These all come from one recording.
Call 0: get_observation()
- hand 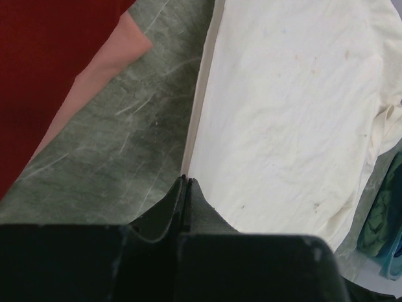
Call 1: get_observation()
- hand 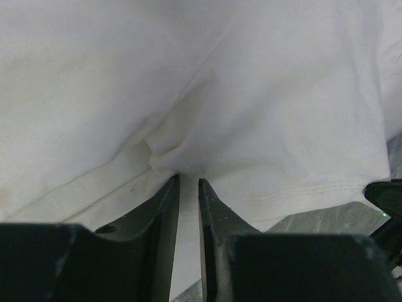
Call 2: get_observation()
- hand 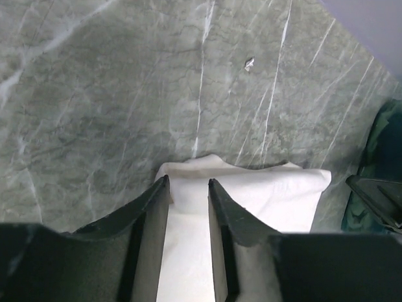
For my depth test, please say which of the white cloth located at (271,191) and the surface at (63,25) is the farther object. The white cloth located at (271,191).
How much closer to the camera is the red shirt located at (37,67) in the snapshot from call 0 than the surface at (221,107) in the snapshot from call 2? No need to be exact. 11 centimeters.
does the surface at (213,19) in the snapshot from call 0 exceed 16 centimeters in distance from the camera Yes.
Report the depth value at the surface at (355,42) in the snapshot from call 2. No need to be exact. 35 centimeters.
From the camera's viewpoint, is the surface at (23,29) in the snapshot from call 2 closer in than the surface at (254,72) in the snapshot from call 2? Yes.
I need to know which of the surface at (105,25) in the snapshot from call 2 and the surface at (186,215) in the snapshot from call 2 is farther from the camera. The surface at (186,215) in the snapshot from call 2.
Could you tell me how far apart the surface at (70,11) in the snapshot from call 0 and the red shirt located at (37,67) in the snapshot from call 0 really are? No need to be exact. 3 centimeters.
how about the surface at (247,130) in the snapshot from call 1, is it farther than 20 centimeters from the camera No.
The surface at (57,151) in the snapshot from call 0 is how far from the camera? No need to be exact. 19 centimeters.
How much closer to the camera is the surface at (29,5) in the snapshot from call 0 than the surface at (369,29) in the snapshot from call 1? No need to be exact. 6 centimeters.
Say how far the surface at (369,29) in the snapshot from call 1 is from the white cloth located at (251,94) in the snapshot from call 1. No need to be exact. 10 centimeters.
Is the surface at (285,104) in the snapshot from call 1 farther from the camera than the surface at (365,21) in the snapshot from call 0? No.
